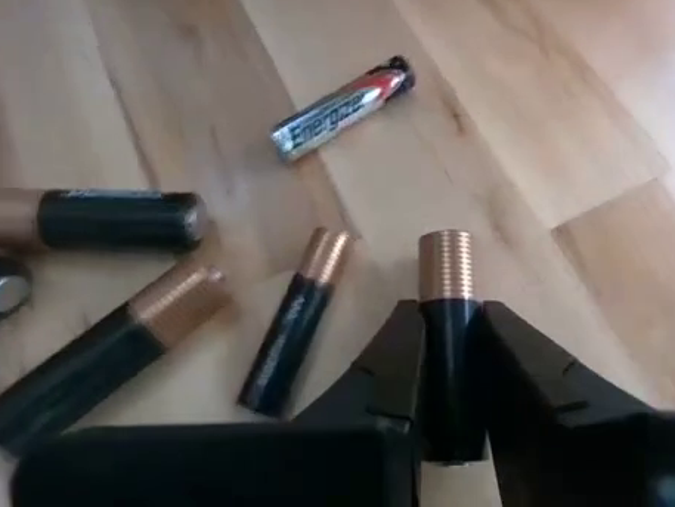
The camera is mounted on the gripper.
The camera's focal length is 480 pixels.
Query: Is the target, the dark-and-copper battery at (21, 219), left or right of where the fingers are?
[A] right
[B] left
Result: B
Query: To point my fingers straight at the dark-and-copper battery at (21, 219), up or down in my image?
[A] down
[B] up
Result: B
